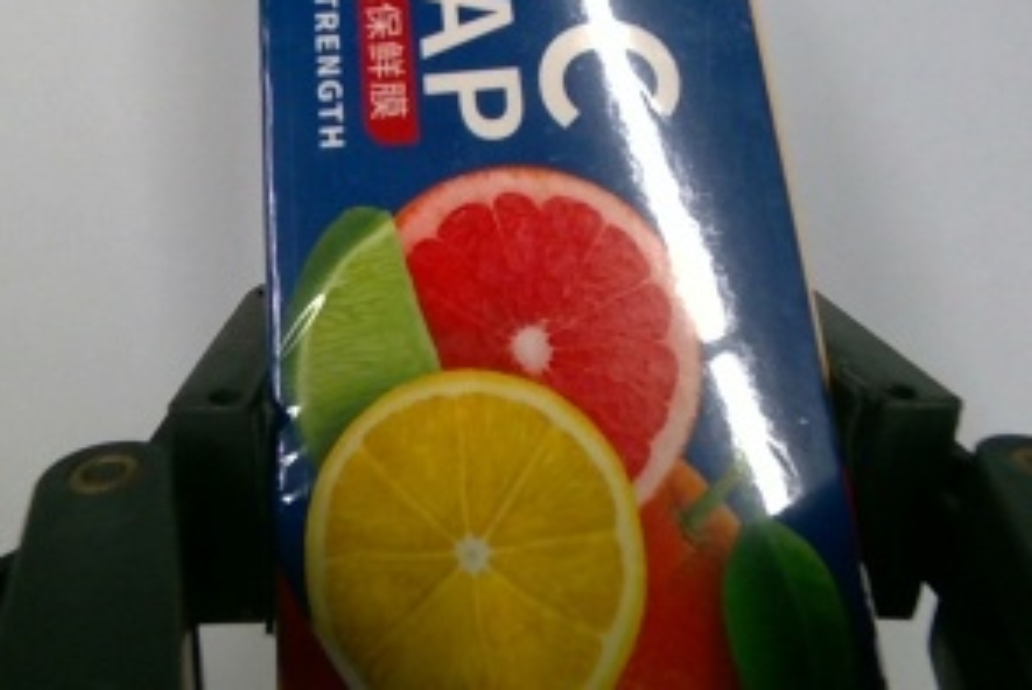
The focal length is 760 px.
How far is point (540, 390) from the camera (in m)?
0.075
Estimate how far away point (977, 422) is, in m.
0.182
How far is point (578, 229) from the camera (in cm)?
7.9
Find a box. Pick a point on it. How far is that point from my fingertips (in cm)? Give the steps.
Where the fingertips would meet: pixel (517, 313), depth: about 11.2 cm
Box: pixel (564, 506), depth: about 7.2 cm
Forward = object depth - fingertip depth = 7.2 - 11.2 = -4.0 cm
Right of the fingertips: about 0.1 cm
Down from the fingertips: about 1.6 cm
Straight-line distance = sqrt(forward^2 + right^2 + down^2) = sqrt((-4.0)^2 + 0.1^2 + 1.6^2) = 4.3 cm
